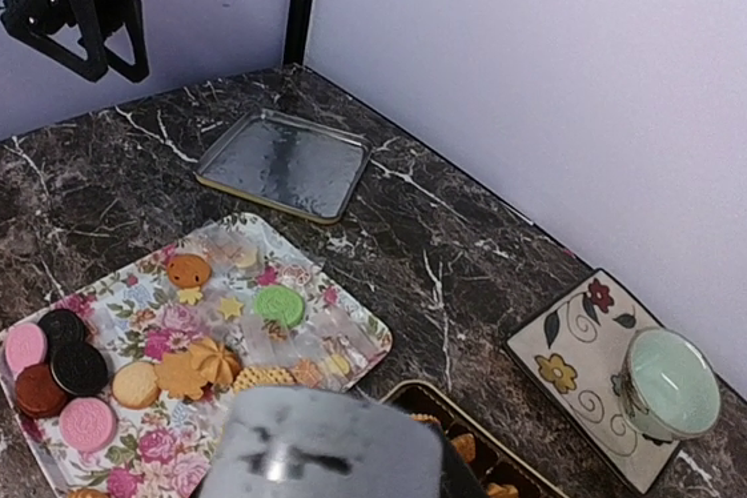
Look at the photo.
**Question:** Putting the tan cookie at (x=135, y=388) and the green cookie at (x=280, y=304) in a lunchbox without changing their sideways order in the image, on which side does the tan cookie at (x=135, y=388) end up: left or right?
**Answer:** Left

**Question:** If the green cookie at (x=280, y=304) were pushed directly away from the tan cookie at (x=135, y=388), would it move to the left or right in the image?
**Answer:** Right

